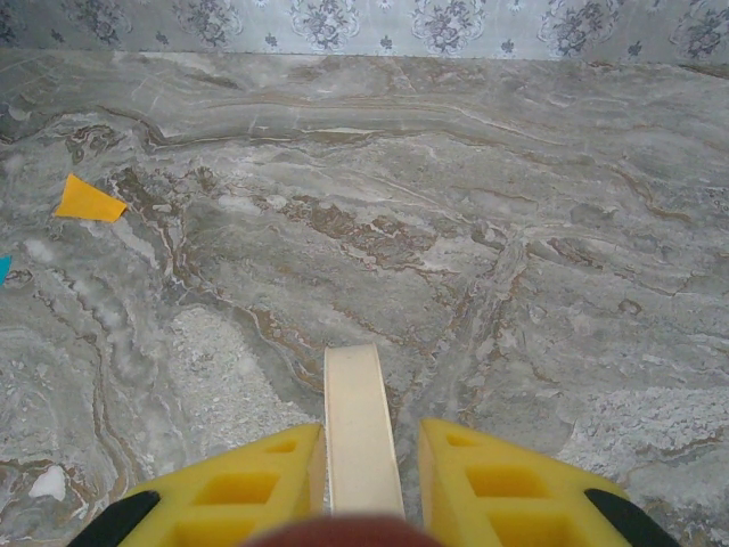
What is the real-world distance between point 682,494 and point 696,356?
0.085m

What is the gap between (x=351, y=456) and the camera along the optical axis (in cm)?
9.7

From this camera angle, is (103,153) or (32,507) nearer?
(32,507)

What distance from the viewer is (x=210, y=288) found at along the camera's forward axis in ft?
1.044

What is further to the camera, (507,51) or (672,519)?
(507,51)

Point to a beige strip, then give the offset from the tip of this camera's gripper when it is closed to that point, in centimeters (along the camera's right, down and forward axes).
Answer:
[359,416], offset (-0.3, -0.2, 1.0)

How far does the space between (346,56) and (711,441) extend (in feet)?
1.408

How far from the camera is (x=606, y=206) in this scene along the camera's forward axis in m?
0.338

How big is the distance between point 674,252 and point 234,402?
12.60 inches

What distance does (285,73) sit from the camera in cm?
43.8

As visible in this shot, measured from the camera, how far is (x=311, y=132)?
39.4 centimetres

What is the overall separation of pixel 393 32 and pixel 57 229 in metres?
0.343

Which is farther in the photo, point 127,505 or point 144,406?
point 144,406

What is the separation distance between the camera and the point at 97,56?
46.8 cm

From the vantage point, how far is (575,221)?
13.08 inches

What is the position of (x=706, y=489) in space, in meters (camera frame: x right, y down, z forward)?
(0.185, 0.117, 0.240)

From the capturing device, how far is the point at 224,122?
0.407 meters

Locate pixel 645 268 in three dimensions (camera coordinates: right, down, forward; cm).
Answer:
(19.6, -0.4, 31.0)
